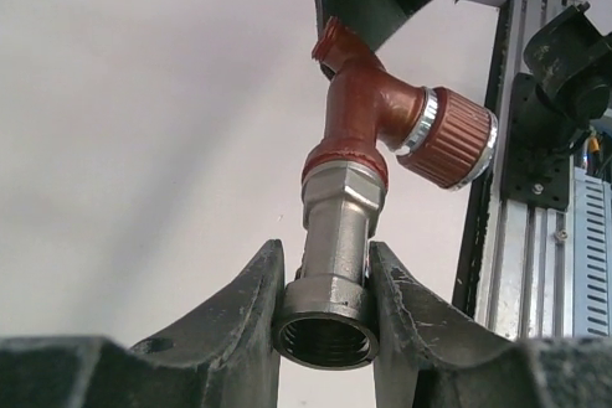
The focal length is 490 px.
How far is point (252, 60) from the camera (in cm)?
60.3
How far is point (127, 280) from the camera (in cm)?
42.6
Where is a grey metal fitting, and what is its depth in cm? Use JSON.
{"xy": [325, 314], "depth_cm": 10.9}
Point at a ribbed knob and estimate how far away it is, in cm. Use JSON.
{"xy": [456, 153], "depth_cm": 18.8}
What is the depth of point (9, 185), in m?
0.472
